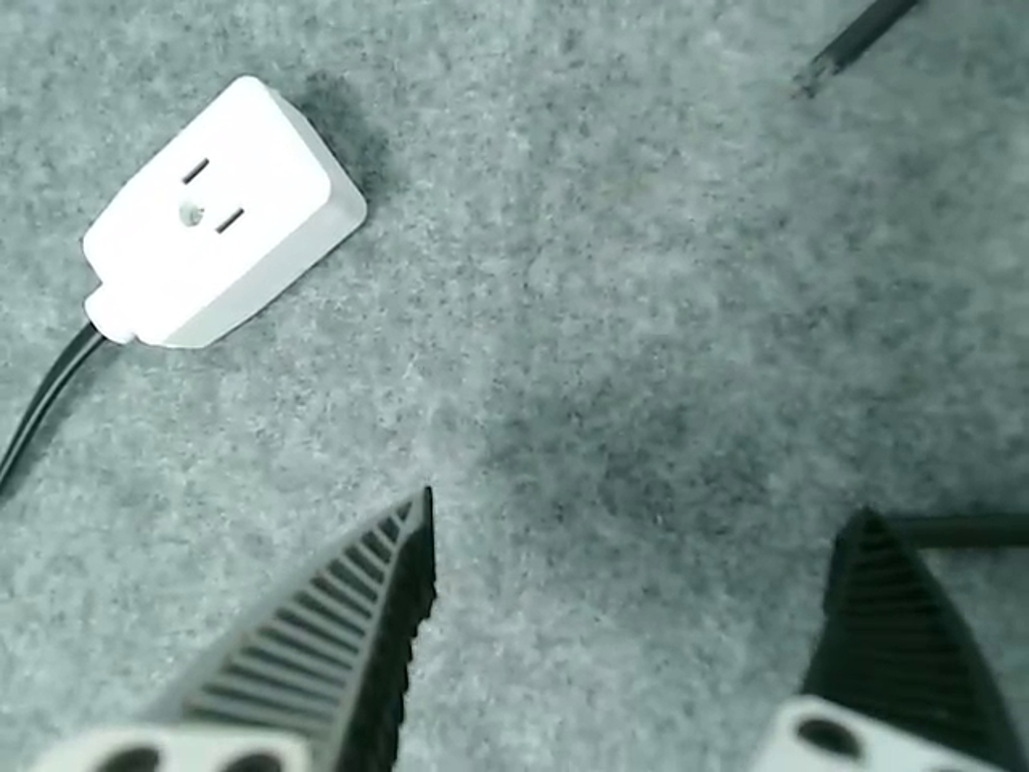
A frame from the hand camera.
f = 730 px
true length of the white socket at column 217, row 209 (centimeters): 4.8
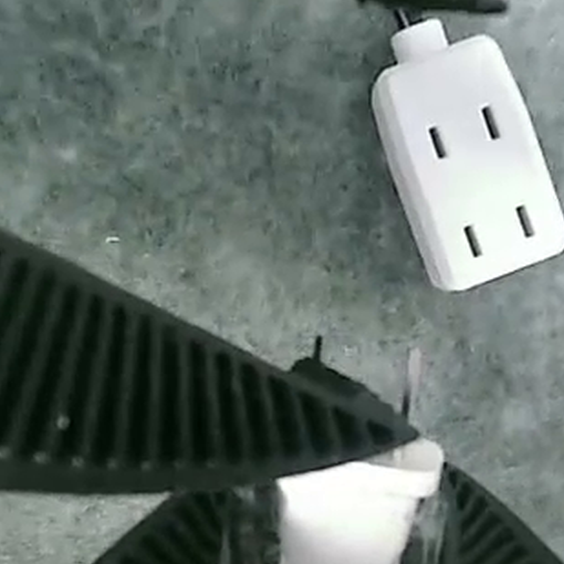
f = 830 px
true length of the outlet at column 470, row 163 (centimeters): 6.1
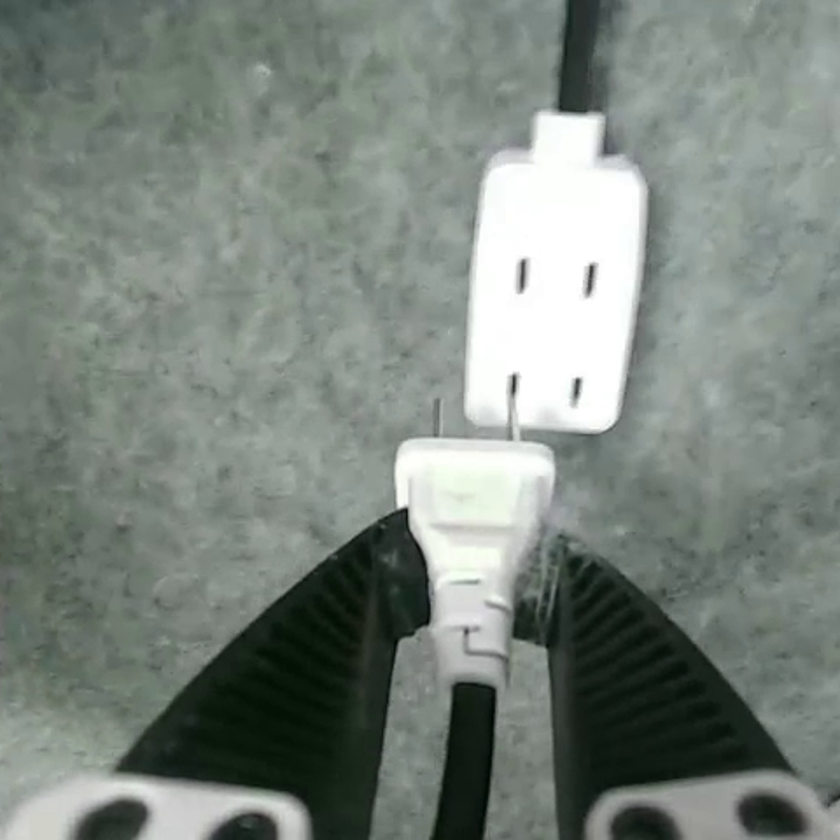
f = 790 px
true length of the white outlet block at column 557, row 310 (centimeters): 6.2
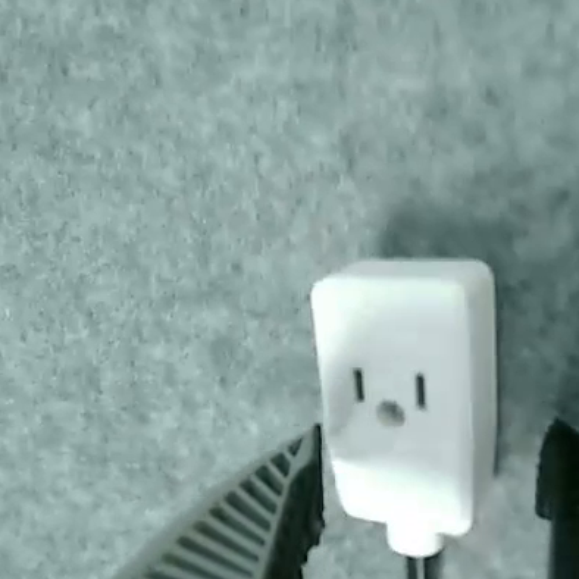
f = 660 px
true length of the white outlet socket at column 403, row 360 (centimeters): 6.7
